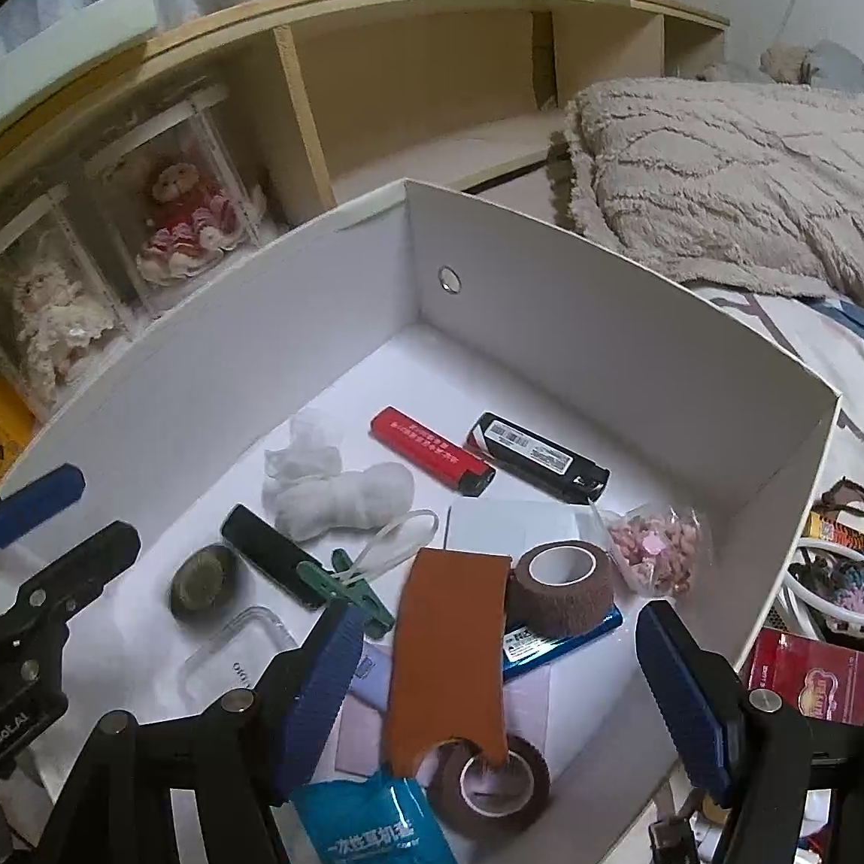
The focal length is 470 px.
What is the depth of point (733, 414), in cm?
19.9
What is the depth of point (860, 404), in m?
0.289
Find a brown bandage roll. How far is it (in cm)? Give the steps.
Pixel: (562, 586)
Opposite edges: (507, 589), (613, 589)
Size in pixels = 613 - 507 = 106 px
Real size ≈ 4.6 cm
Distance from the camera = focal length × real size / size in pixels = 470 × 4.6 / 106 = 20.4 cm
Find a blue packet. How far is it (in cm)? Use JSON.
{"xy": [374, 833], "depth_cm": 15.2}
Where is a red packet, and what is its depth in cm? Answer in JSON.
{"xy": [826, 680], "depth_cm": 14.6}
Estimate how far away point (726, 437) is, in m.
0.212
